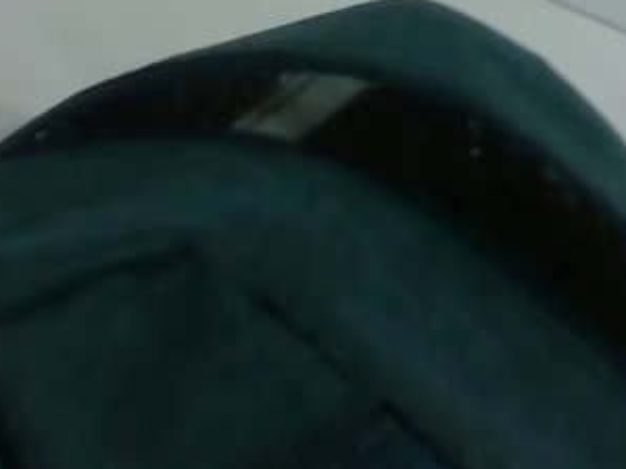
Input: Checking: how far is the point at (558,59) from my camera right now? Tell me briefly.
Output: Estimated at 0.633 meters.
Input: What's the depth to the point at (172,44)? Answer in a sentence.
Output: Its depth is about 0.437 meters.
Input: From where the camera sits, does the point at (46,5) lie nearer than the point at (593,40)? Return a boolean.
Output: true
Input: distance camera the point at (462,1)
Tell me briefly.
Output: About 0.584 meters.
Input: From the camera, how far is the point at (595,7)? Answer in a sentence.
Output: That's 0.657 meters.
Input: Measure the straight-line distance from the point at (462,1) to the point at (558,59). Answer in a sentence.
Output: They're about 0.075 meters apart.
Input: Estimate how far the point at (593,40) lies from the point at (172,44) in the physical scene. Tell me briefly.
Output: 0.302 meters
